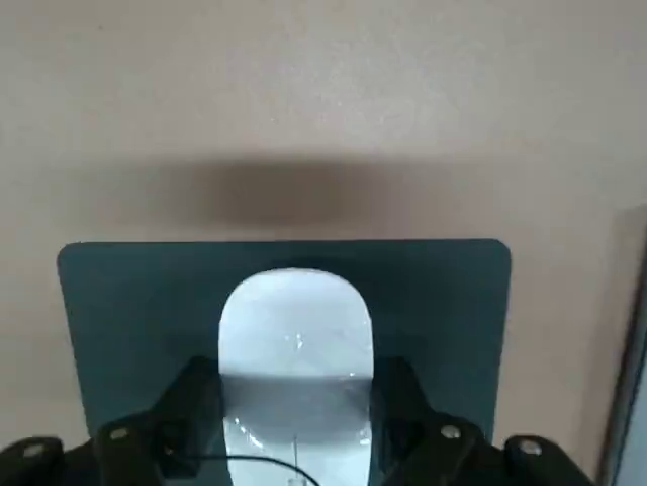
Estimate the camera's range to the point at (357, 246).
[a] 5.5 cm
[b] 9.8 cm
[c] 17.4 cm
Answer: c
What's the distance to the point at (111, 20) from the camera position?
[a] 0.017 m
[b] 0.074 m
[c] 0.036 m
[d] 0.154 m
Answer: d
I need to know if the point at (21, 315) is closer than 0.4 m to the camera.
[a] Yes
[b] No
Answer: a
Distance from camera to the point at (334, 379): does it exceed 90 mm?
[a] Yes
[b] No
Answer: a
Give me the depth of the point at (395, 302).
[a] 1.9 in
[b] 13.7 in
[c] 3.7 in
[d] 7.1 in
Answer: d
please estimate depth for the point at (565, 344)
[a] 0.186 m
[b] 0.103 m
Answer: a
